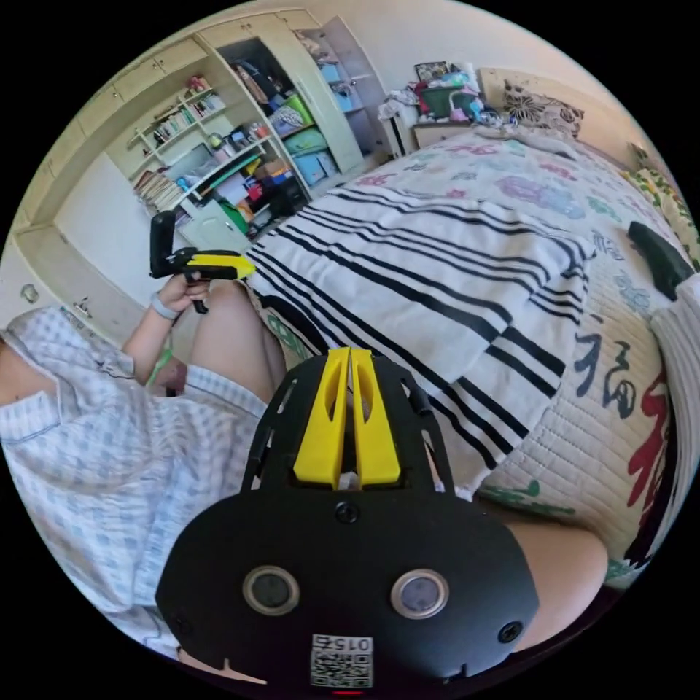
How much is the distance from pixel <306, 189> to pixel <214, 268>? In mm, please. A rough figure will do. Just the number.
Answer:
1934
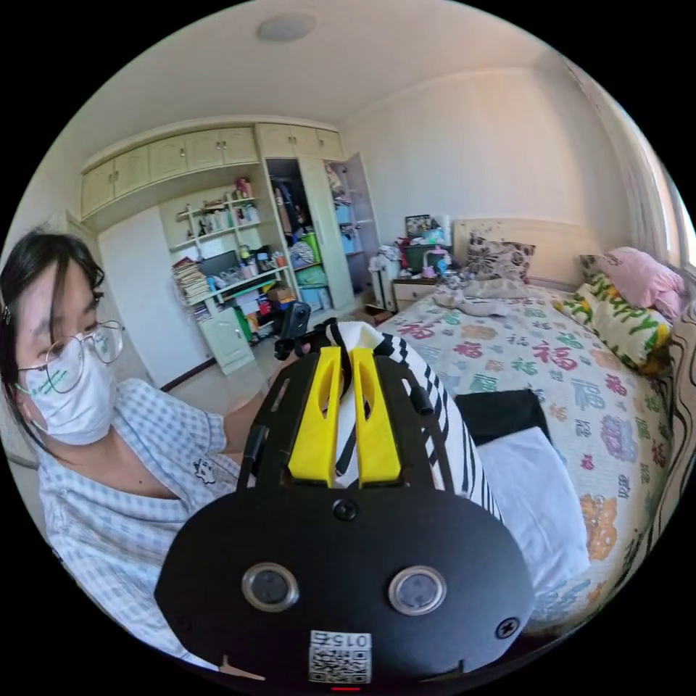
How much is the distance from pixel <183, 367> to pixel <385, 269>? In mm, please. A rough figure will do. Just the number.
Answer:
2698
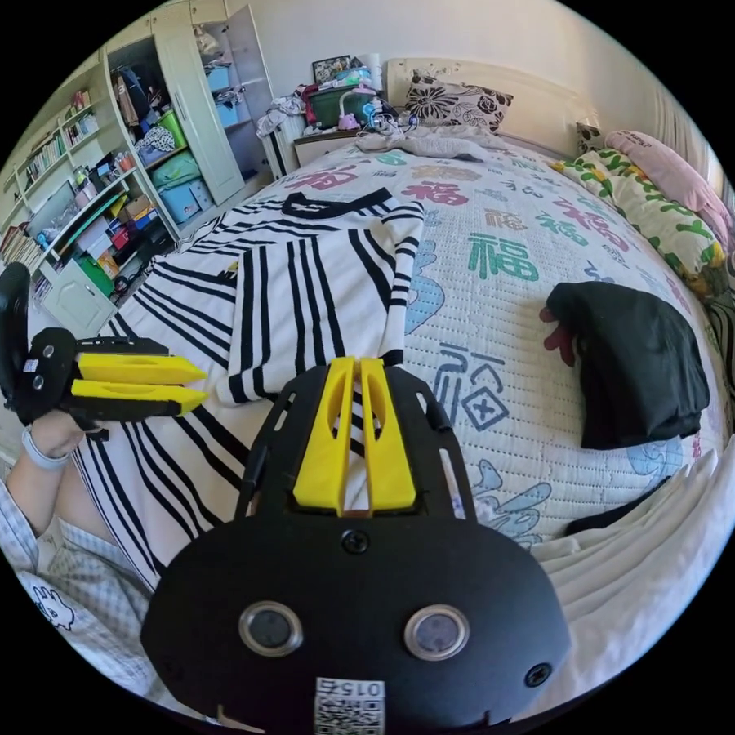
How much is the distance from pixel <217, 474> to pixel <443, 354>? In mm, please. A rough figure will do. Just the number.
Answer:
211
